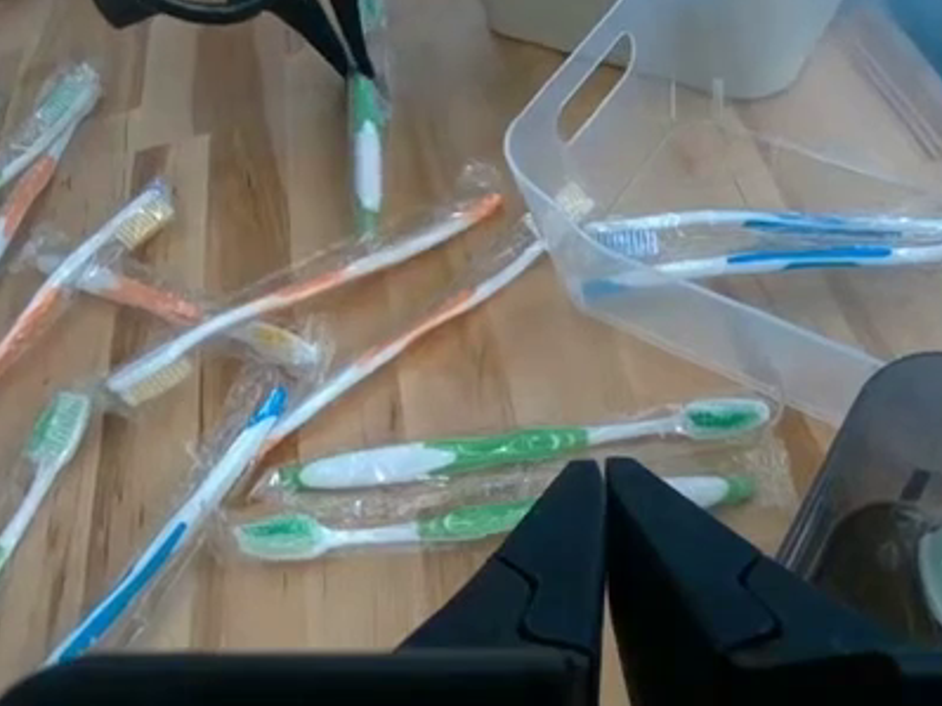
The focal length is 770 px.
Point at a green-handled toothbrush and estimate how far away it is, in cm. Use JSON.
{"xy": [716, 416], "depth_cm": 27.7}
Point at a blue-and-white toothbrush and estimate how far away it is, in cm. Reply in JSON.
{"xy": [218, 482], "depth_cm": 28.8}
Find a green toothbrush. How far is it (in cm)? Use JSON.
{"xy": [60, 426], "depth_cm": 31.4}
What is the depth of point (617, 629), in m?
0.092
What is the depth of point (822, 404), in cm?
27.3
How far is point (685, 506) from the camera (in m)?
0.087
